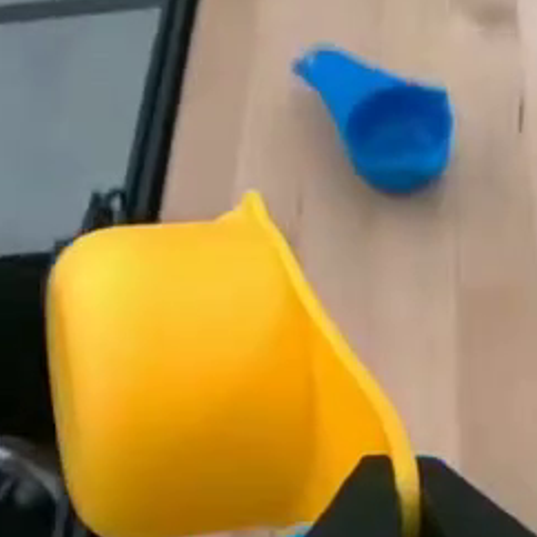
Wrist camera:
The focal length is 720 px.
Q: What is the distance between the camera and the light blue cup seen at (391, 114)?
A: ~0.442m
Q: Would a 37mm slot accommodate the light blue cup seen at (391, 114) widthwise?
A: No
